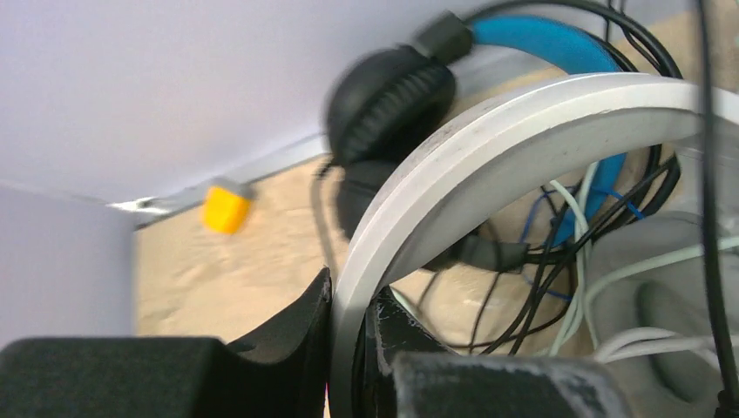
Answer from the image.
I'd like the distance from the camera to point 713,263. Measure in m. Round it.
0.13 m.

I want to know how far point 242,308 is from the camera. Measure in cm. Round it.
36 cm.

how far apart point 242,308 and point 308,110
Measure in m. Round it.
0.20 m.

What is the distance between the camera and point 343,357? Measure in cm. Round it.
10 cm.

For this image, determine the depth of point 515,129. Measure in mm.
93 mm.

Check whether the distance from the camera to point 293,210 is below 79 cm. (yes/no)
Yes.

